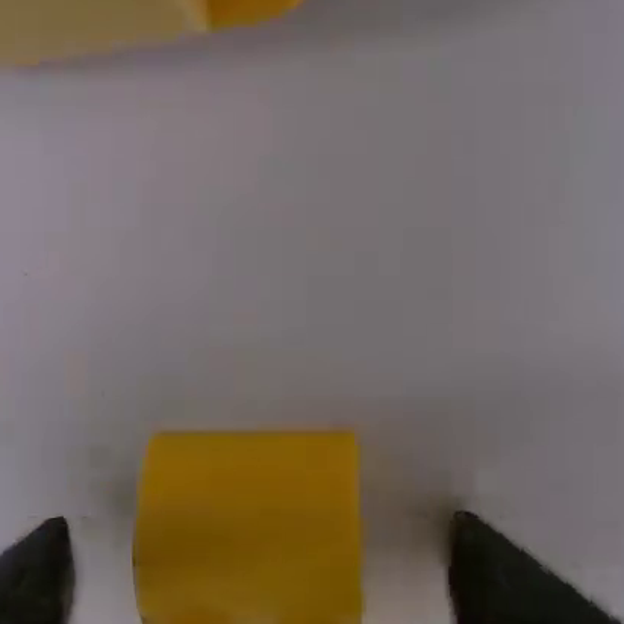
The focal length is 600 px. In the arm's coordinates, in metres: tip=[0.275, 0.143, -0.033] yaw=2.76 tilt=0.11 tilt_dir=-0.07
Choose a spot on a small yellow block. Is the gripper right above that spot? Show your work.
Small yellow block: pixel (246, 523)
Where the gripper would land: (263, 548)
Offset right in the picture: about -0.001 m
Offset up in the picture: about 0.017 m
Picture right, in the arm's axes = (cos(yaw), sin(yaw)) = (cos(2.76), sin(2.76)) = (-0.928, 0.372)
Picture up, in the arm's axes = (-sin(yaw), cos(yaw)) = (-0.372, -0.928)
Move = offset right * picture right + offset up * picture up = -0.001 * (-0.928, 0.372) + 0.017 * (-0.372, -0.928) = (-0.005, -0.016) m
New position = tip + move = (0.275, 0.143) + (-0.005, -0.016) = (0.270, 0.127) m
Length of the move = sqrt((-0.005)^2 + (-0.016)^2) = 0.017 m
Lined up (within 0.02 m)? 0.017 < 0.02, so yes
